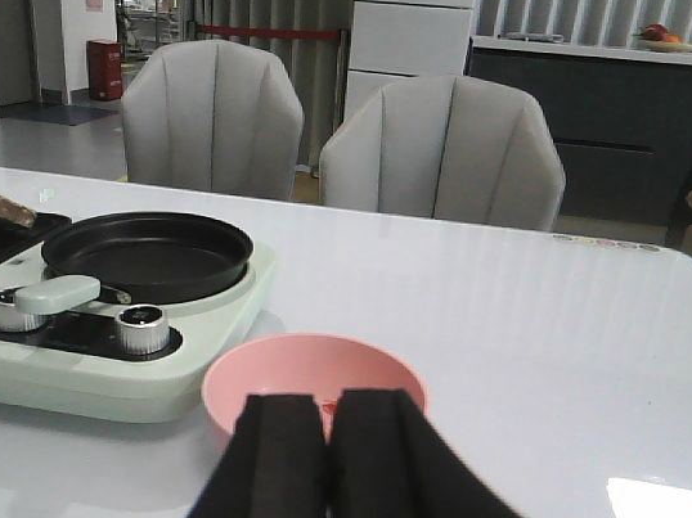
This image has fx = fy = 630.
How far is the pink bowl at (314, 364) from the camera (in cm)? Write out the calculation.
True span ≈ 13.1 cm
Opposite edges: (202, 398), (411, 369)
Span in the image = sqrt((411 - 202)^2 + (398 - 369)^2) = 211 px
Distance from the camera = focal length * true span / span in the image = 630 * 13.1 / 211 = 39.1 cm
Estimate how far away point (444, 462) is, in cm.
8.8
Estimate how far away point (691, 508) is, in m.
0.384
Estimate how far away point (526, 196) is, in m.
1.202
